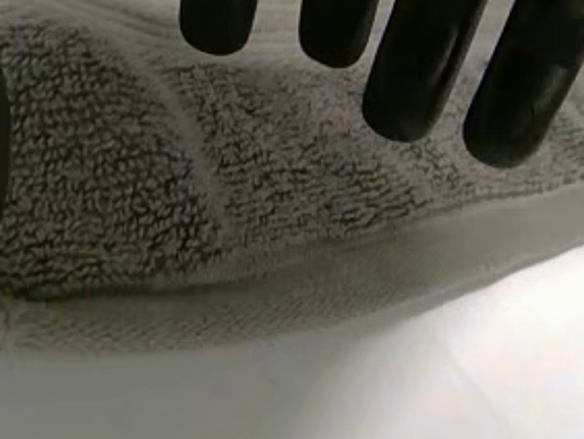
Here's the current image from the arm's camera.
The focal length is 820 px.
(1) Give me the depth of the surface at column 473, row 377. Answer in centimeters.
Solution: I'd say 16.7 centimeters.
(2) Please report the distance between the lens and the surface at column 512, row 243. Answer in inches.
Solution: Approximately 7.9 inches.
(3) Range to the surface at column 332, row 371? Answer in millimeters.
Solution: Around 147 millimeters.
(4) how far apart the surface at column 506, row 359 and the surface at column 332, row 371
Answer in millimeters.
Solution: It comes to 48 millimeters.
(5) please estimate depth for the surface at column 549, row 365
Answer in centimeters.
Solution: 18.3 centimeters from the camera.
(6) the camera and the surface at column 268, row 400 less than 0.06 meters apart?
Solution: no
